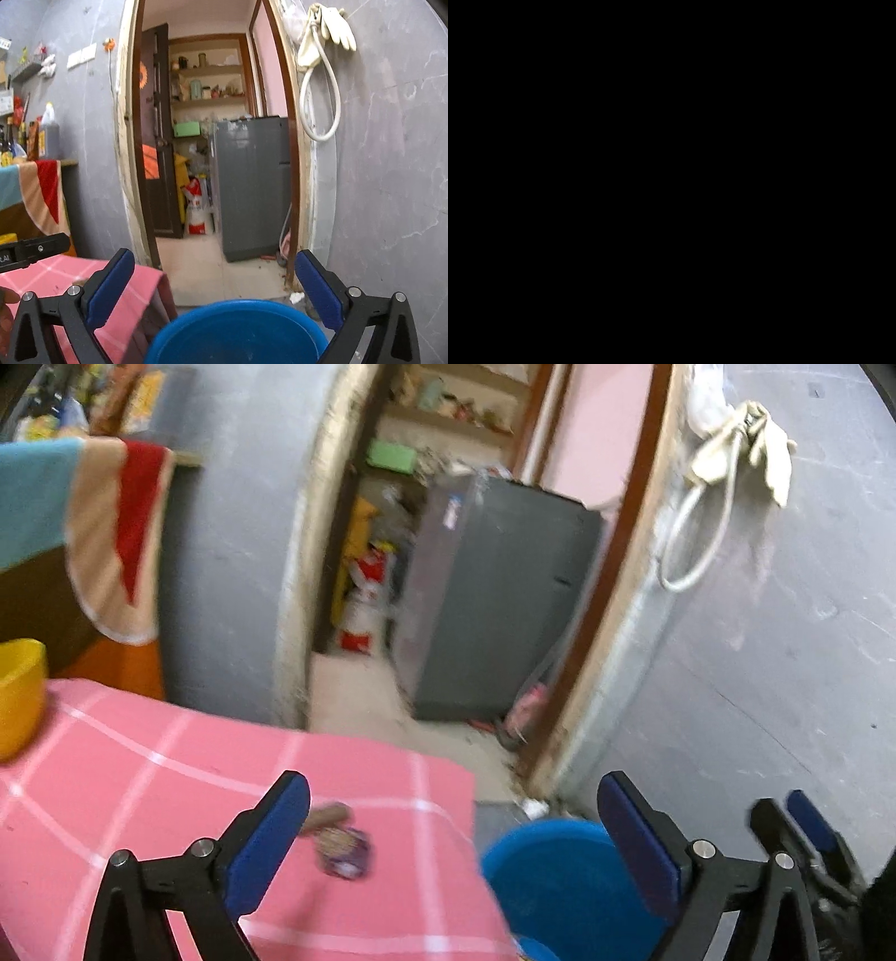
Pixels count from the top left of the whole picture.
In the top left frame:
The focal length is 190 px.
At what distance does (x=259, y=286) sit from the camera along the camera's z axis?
2.888ft

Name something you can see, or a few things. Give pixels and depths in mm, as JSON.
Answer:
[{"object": "blue bucket", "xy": [236, 335], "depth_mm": 297}]

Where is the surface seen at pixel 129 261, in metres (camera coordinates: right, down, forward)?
(-0.053, 0.045, 0.092)

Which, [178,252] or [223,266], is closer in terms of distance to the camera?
[223,266]

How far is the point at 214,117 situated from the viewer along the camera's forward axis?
6.277 ft

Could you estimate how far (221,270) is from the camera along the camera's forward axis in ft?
3.445

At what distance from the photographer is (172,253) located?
4.239 ft

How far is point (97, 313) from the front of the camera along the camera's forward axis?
0.052m

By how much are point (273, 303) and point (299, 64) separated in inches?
26.31

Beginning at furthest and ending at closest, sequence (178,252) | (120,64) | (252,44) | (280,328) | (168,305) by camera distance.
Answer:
1. (252,44)
2. (178,252)
3. (120,64)
4. (168,305)
5. (280,328)

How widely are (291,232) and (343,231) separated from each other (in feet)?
0.871

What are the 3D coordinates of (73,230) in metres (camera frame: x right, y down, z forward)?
(-0.688, 0.213, 0.659)

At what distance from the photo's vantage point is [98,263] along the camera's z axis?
0.306 m

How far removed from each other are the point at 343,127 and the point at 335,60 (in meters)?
0.266

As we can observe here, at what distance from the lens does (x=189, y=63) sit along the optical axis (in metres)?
1.810

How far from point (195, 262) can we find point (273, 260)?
0.505 meters

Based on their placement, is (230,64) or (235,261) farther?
(230,64)

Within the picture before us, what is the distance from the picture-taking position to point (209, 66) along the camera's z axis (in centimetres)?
174.1
